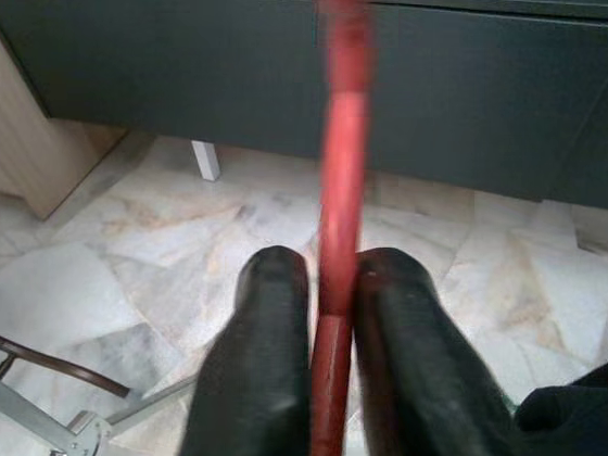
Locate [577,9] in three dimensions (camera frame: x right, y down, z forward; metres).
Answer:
(0.345, -0.277, 0.566)

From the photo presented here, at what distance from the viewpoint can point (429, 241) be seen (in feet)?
3.19

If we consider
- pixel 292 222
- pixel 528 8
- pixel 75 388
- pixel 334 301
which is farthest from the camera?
pixel 292 222

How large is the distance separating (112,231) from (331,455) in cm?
107.0

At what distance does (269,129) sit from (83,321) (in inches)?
21.53

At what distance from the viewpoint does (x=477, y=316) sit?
2.811 feet

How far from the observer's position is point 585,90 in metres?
0.63

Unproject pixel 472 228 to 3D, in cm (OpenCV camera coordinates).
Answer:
(37.8, 0.2, 98.9)

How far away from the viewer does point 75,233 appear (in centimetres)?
104.8

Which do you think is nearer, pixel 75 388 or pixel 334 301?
pixel 334 301

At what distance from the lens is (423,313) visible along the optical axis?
0.230 ft

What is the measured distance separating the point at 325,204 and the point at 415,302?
31 millimetres

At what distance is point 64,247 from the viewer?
3.356 feet

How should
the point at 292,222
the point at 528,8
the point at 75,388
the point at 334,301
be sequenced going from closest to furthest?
the point at 334,301 < the point at 528,8 < the point at 75,388 < the point at 292,222

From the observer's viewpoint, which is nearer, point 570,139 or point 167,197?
point 570,139

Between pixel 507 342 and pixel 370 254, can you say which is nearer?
pixel 370 254

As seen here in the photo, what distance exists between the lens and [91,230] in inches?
41.37

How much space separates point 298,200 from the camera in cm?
107.3

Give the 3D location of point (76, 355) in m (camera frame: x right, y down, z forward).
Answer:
(-0.444, 0.250, 0.847)

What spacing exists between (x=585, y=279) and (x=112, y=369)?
955 millimetres

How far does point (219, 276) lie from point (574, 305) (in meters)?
0.72

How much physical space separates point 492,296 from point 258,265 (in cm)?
89.5

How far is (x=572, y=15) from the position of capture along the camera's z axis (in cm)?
57.6
